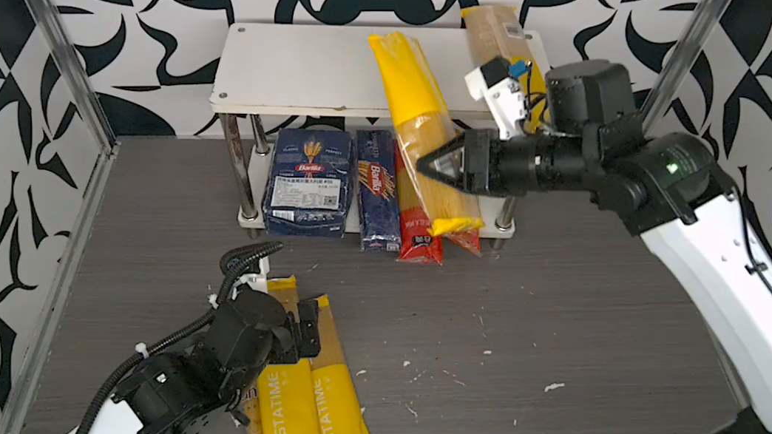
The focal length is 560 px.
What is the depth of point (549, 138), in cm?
55.1
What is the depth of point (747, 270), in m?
0.427
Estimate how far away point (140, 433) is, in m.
0.492
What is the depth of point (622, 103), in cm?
48.4
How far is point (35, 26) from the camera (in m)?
1.022
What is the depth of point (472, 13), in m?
0.910
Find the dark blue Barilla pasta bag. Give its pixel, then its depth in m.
(307, 170), 0.996 m
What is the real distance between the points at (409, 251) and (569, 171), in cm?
43.8
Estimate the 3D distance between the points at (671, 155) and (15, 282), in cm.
97.9
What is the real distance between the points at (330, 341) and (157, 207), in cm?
52.4
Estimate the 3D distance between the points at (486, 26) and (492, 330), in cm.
49.2
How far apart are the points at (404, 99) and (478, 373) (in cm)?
49.1
